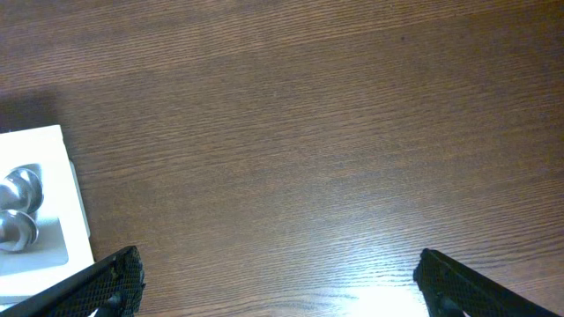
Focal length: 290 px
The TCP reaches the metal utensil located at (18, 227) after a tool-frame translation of 22.9 cm left, 8.8 cm down and 12.7 cm forward.
